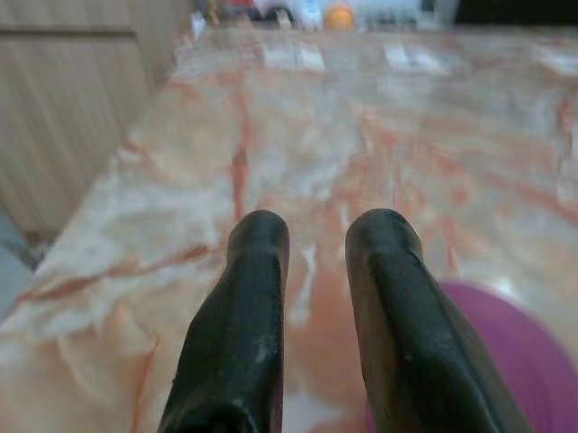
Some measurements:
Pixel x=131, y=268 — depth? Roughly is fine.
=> 27 cm
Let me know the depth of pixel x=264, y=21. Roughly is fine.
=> 117 cm
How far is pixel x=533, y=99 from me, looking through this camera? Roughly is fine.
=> 52 cm
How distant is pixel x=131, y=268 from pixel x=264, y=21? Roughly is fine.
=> 112 cm
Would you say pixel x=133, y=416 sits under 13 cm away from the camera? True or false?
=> false
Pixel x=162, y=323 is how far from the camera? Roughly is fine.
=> 23 cm
